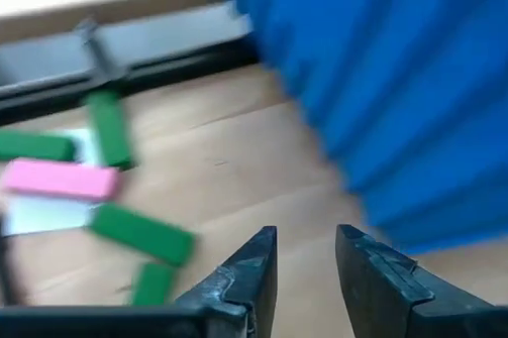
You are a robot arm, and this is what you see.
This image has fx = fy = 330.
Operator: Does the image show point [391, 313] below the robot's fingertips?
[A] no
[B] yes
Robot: B
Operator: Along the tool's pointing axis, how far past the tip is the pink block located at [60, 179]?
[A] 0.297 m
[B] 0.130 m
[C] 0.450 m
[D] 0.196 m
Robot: B
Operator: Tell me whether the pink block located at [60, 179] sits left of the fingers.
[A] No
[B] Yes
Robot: B
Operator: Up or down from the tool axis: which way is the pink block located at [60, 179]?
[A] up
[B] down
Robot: B
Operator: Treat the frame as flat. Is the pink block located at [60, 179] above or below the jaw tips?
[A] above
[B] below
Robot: A
